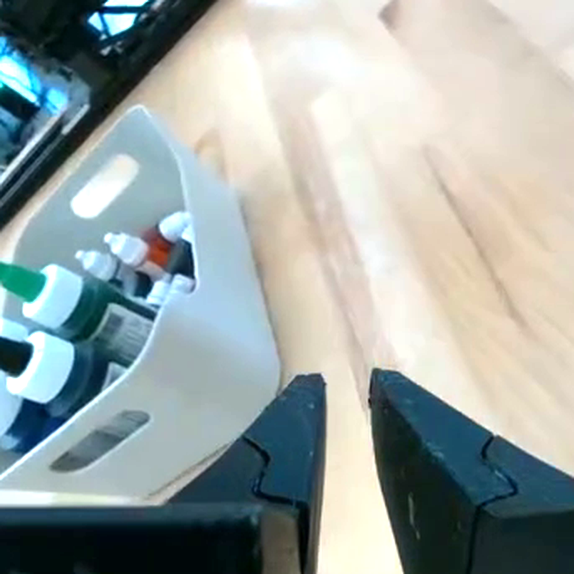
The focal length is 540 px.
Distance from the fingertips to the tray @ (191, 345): 11.5 cm.
